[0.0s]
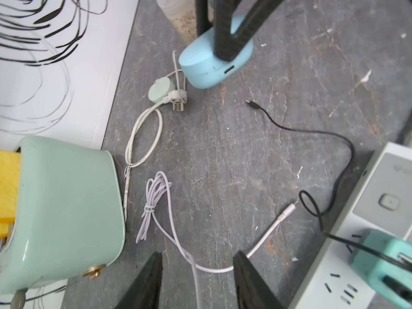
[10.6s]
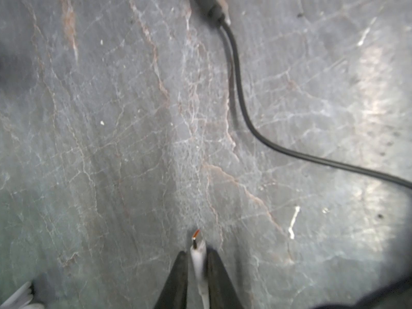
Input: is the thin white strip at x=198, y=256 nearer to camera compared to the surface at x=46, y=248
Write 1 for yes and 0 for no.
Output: 1
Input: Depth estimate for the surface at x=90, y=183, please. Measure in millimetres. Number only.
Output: 115
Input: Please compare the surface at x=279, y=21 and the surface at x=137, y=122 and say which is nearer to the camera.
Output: surface at x=279, y=21
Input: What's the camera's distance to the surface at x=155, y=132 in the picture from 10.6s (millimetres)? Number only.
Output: 101
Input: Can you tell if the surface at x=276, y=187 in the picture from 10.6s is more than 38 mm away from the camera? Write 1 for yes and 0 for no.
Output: 1
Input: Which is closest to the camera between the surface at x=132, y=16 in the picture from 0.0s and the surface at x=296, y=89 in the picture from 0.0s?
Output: surface at x=296, y=89 in the picture from 0.0s
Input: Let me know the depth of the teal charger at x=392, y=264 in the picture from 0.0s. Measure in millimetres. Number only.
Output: 128
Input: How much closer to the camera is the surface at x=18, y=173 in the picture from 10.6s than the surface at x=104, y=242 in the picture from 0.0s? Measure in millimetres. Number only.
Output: 158
